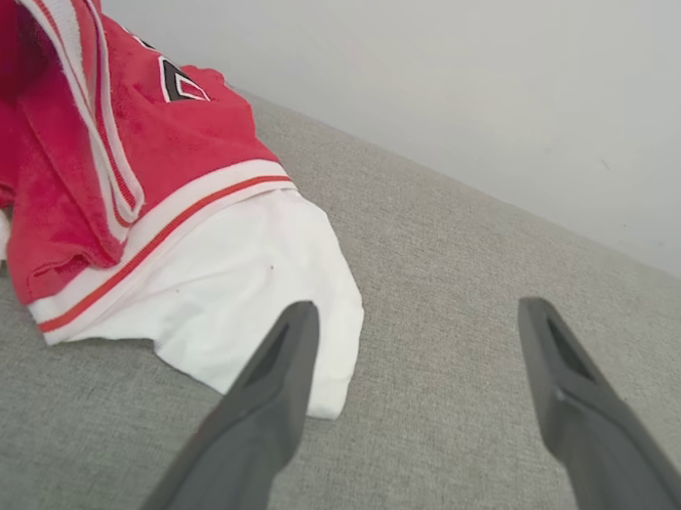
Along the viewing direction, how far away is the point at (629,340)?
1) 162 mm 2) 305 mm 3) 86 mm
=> 2) 305 mm
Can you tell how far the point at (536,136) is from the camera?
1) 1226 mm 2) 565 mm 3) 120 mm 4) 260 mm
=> 2) 565 mm
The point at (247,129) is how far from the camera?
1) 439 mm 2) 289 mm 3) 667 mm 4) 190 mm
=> 2) 289 mm
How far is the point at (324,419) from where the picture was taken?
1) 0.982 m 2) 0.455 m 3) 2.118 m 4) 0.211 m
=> 4) 0.211 m
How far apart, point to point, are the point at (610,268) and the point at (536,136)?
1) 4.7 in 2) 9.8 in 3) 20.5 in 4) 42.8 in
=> 2) 9.8 in
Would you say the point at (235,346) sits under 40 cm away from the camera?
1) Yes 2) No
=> 1) Yes
